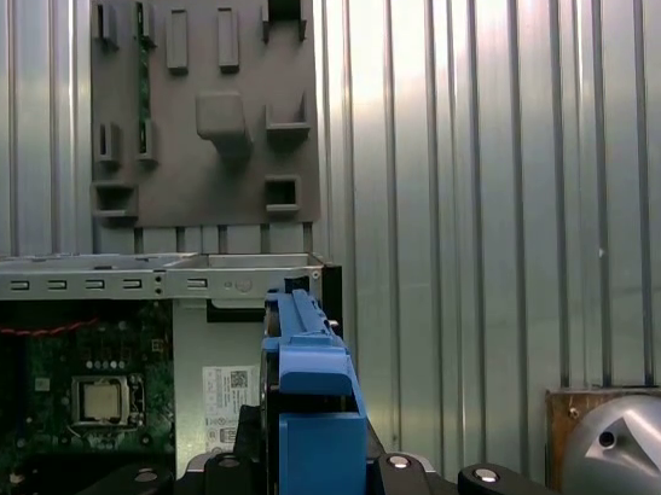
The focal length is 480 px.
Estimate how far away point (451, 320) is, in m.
0.444
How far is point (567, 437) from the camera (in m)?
0.428
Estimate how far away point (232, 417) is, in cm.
28.8
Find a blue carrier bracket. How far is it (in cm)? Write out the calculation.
Position in the image: (324, 408)
Edges: (282, 404), (360, 396)
Span in the image = √((360 − 282)² + (404 − 396)²) = 78 px
Physical span ≈ 1.9 cm
Depth = focal length × physical span / span in the image = 480 × 1.9 / 78 = 11.7 cm
